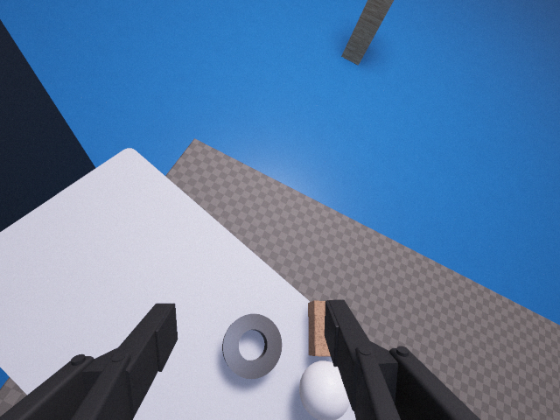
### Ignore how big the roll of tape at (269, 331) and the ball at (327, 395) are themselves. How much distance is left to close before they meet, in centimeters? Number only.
3

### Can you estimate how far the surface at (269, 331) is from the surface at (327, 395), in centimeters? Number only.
9

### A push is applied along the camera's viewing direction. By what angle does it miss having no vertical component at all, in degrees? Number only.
63

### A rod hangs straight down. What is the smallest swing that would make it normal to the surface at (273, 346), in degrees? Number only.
0

